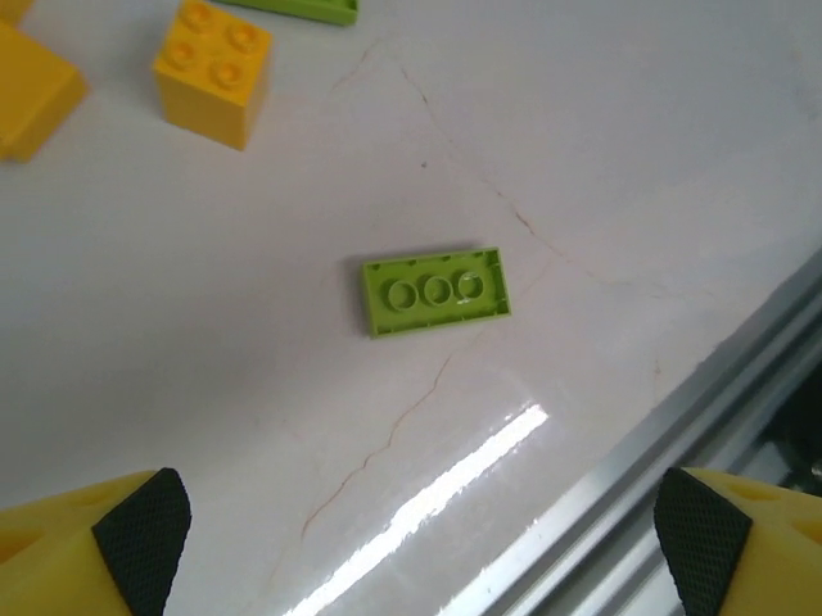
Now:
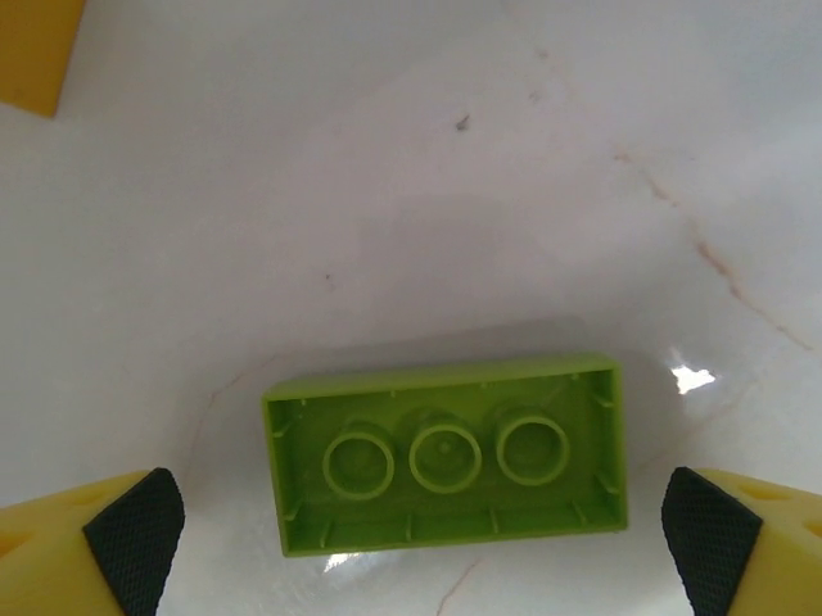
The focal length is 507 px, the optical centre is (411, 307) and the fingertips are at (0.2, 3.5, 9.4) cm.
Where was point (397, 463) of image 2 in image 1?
[419, 295]
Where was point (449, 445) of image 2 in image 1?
[440, 285]
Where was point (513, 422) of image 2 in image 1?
[462, 275]
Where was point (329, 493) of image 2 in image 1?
[389, 314]
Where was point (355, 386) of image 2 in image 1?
[402, 257]
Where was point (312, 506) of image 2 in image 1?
[382, 320]
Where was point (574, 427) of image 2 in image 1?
[486, 276]
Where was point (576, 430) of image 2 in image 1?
[486, 277]
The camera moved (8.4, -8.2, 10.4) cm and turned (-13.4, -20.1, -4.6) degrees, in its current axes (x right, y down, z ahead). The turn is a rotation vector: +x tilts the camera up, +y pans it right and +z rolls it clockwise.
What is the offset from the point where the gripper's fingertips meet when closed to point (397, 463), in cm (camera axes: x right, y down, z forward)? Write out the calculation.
Match in image 1: (419, 295)
Lens distortion: small
With the camera's turn undone = (419, 295) rotated by (13.4, 20.1, 4.6) degrees = (616, 175)
Shift in y = 175 - 463 = -288 px
Pixels from centre = 175 - 307 = -132 px
Depth = (focal length * move down - pixels from centre * move ahead) / shift = (507 * (-8.2) - (-132) * 10.4) / (-288) = (-4157.4 - (-1372.8)) / (-288) = -2784.6 / (-288) = 9.7 cm
Right of the camera = (x - centre x) * depth / focal length = (397 - 411) * 9.7 / 507 = -0.3 cm
Down from the camera = (y - centre y) * depth / focal length = (463 - 307) * 9.7 / 507 = 3.0 cm
From the fingertips = (right, down, depth) - fingertips = (-0.3, 3.0, 9.7) - (0.2, 3.5, 9.4) = (-0.5, -0.5, 0.3) cm
Between the fingers? maybe
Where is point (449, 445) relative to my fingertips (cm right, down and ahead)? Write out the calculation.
Match in image 1: (440, 285)
Lens distortion: small
With the camera's turn undone = (440, 285) rotated by (13.4, 20.1, 4.6) degrees = (643, 164)
Shift in y = 164 - 445 = -281 px
Pixels from centre = 164 - 307 = -143 px
Depth = (focal length * move down - pixels from centre * move ahead) / shift = (507 * (-8.2) - (-143) * 10.4) / (-281) = (-4157.4 - (-1487.2)) / (-281) = -2670.2 / (-281) = 9.5 cm
Right of the camera = (x - centre x) * depth / focal length = (449 - 411) * 9.5 / 507 = 0.7 cm
Down from the camera = (y - centre y) * depth / focal length = (445 - 307) * 9.5 / 507 = 2.6 cm
From the fingertips = (right, down, depth) - fingertips = (0.7, 2.6, 9.5) - (0.2, 3.5, 9.4) = (0.5, -0.9, 0.1) cm
Between the fingers? maybe
